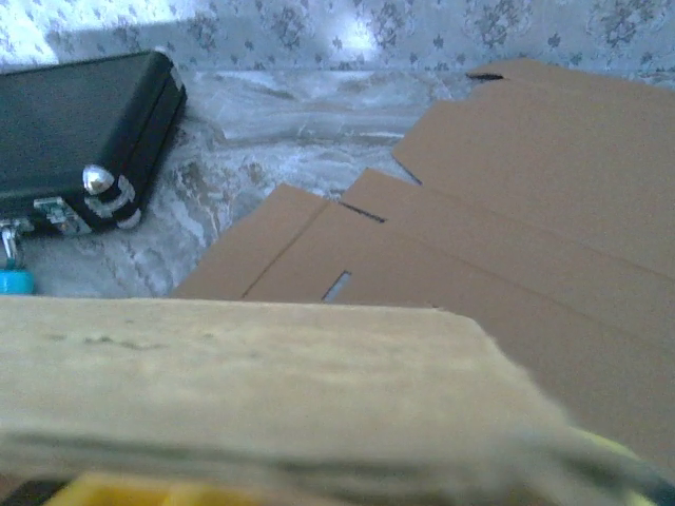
| the black case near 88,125 depth along approach from the gripper tips | 11.7 inches |
| lateral correction for the black case | left: 8.6 inches |
| fingertip distance (the cardboard near 535,231) | 10.0 inches |
